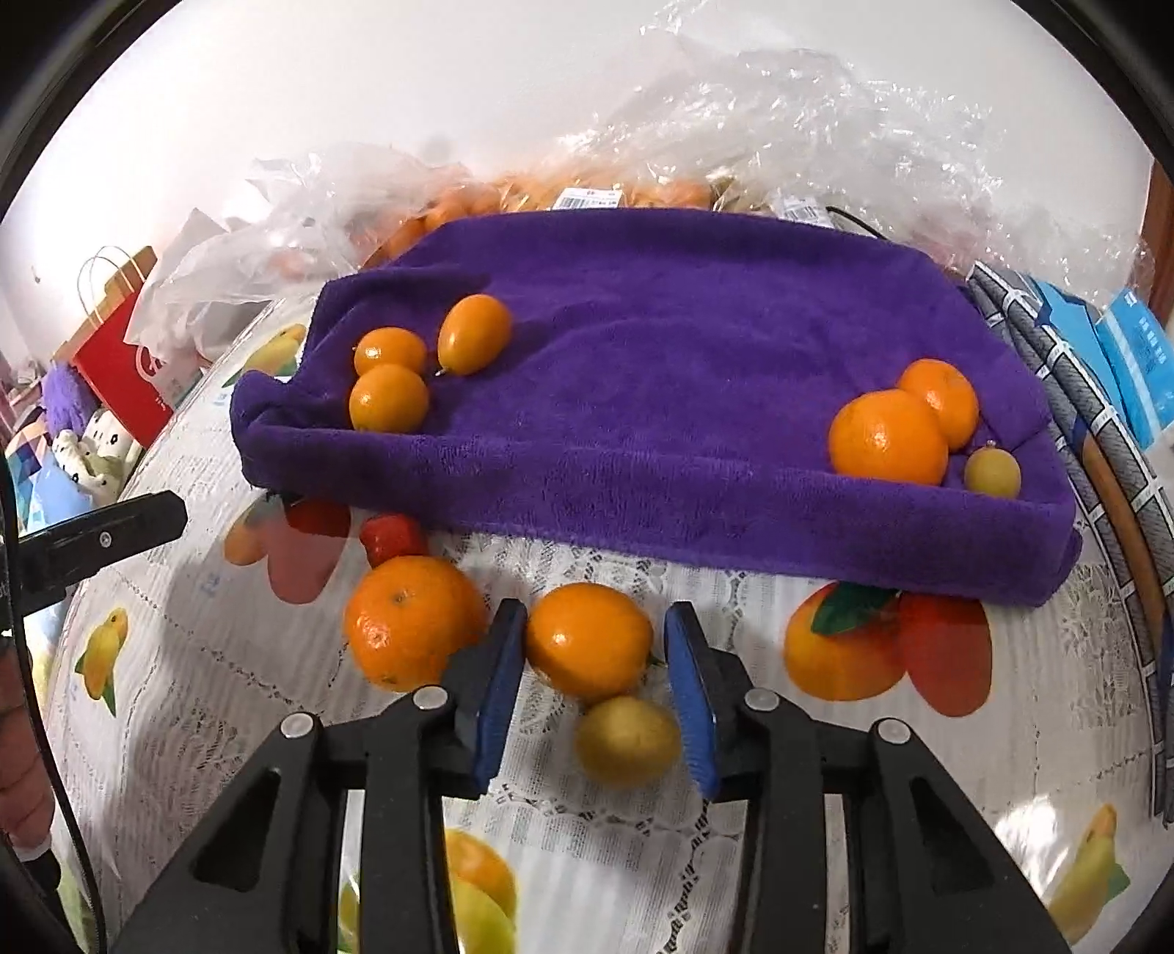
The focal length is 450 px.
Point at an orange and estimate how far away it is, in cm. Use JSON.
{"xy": [588, 638], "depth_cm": 10.5}
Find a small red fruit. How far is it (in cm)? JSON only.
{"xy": [393, 536], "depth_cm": 13.3}
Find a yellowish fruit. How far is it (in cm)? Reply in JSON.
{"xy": [628, 741], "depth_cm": 9.5}
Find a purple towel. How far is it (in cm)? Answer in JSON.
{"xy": [661, 352], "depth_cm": 19.6}
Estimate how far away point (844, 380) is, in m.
0.178
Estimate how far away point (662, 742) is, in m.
0.096
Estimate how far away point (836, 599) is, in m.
0.127
